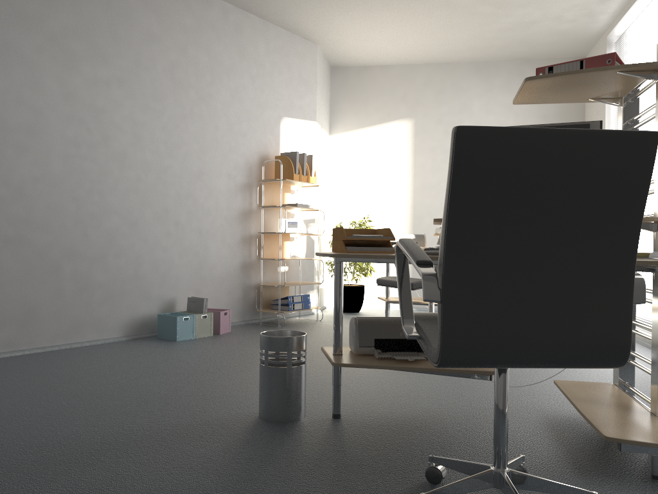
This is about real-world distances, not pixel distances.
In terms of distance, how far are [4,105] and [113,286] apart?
1.47 m

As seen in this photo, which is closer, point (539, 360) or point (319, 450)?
point (539, 360)

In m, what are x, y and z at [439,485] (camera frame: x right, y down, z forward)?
(0.35, 0.76, 1.82)

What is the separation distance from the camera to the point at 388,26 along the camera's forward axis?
5.78 m

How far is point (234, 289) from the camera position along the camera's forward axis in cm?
539

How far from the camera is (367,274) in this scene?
649 cm

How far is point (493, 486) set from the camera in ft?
5.39

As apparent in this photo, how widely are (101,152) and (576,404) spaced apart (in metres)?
3.62

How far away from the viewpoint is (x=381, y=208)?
23.0 ft

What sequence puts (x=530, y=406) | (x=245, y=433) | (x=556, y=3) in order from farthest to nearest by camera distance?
(x=556, y=3) > (x=530, y=406) > (x=245, y=433)

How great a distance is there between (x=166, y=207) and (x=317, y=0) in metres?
2.32

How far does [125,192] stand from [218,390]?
2.14 meters

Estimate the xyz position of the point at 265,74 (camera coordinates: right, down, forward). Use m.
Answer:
(-0.63, -1.72, 5.68)

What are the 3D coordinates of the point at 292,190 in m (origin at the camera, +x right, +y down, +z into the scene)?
(-0.38, -0.59, 6.03)

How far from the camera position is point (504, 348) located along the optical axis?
1.42 metres

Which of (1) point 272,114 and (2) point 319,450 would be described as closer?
(2) point 319,450

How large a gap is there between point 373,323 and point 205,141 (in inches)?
123

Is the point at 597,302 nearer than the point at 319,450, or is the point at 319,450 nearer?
the point at 597,302

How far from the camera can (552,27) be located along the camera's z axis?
5.74 meters

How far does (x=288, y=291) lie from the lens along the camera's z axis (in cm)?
590

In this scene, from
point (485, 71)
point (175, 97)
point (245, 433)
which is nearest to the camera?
point (245, 433)

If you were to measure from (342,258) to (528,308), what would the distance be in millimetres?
1175

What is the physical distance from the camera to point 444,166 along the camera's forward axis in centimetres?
687
